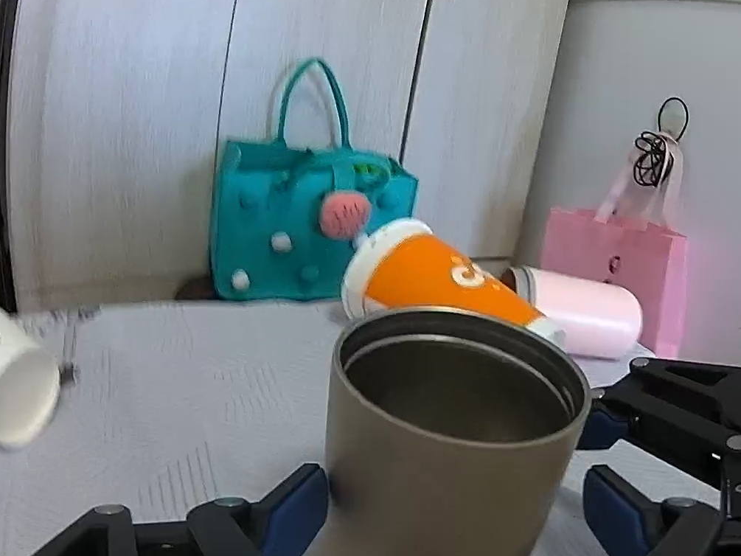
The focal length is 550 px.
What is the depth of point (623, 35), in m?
0.941
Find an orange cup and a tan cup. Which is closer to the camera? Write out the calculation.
Orange cup: at (399, 268), depth: about 34.3 cm
Tan cup: at (457, 417), depth: about 18.7 cm
Depths: 18.7 < 34.3
Answer: tan cup
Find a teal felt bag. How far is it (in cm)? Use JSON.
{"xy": [268, 248], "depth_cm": 71.4}
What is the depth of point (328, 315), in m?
0.396
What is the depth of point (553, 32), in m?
1.023
